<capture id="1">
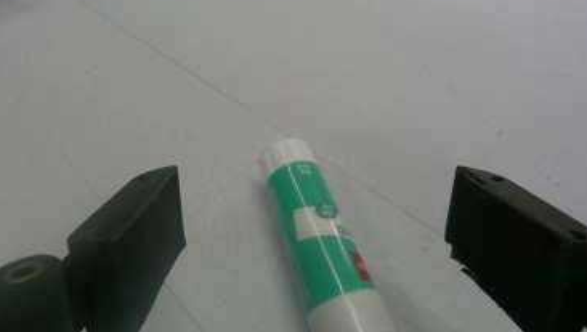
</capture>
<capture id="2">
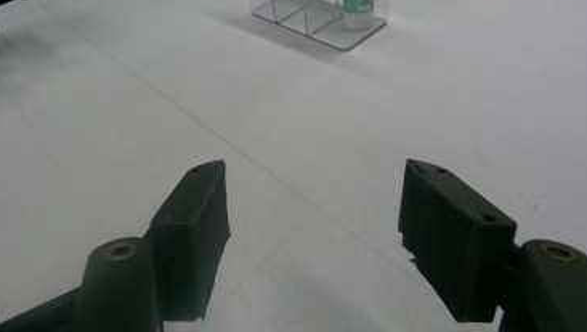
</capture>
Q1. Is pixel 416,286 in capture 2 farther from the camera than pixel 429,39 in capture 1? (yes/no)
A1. No.

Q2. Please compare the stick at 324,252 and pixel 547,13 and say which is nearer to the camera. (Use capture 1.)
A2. stick at 324,252

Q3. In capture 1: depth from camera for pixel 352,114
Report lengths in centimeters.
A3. 19.7

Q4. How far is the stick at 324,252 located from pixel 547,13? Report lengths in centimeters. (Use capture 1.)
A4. 24.7

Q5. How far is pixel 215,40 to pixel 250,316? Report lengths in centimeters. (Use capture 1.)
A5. 19.6

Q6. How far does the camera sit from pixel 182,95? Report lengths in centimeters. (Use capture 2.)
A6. 27.6

